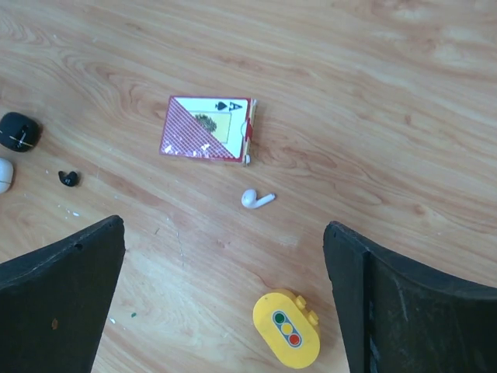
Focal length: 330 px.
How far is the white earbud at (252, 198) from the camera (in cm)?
31.8
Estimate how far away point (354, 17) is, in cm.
33.5
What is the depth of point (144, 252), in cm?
34.9
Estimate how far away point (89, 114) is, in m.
0.399
